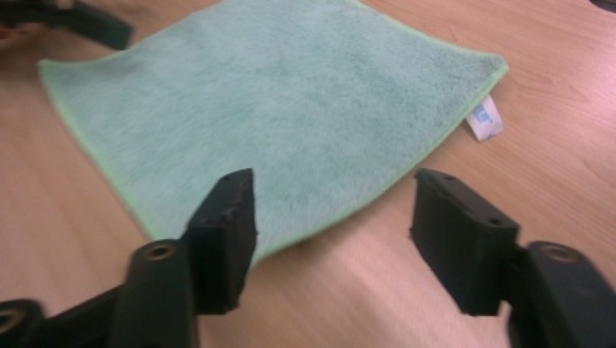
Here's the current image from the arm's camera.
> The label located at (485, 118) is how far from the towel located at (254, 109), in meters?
0.158 m.
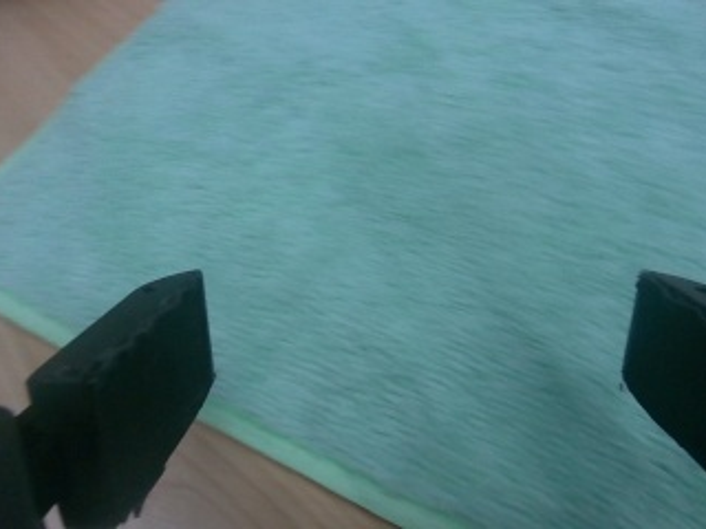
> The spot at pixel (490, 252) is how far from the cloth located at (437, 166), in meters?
0.036 m.
